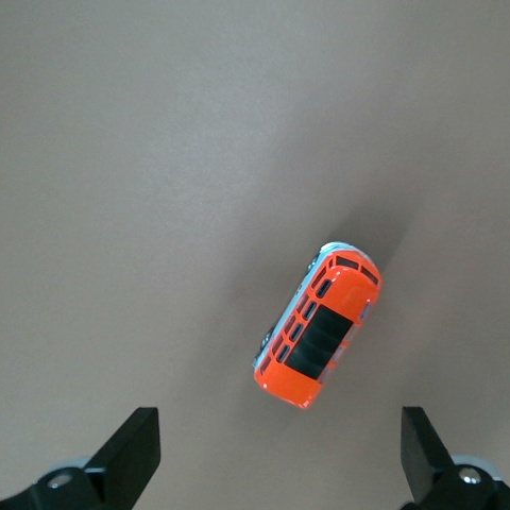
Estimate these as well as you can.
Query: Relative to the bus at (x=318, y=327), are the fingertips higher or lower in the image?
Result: lower
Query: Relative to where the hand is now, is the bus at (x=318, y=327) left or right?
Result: right
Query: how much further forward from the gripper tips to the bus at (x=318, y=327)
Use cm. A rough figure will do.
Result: 12 cm
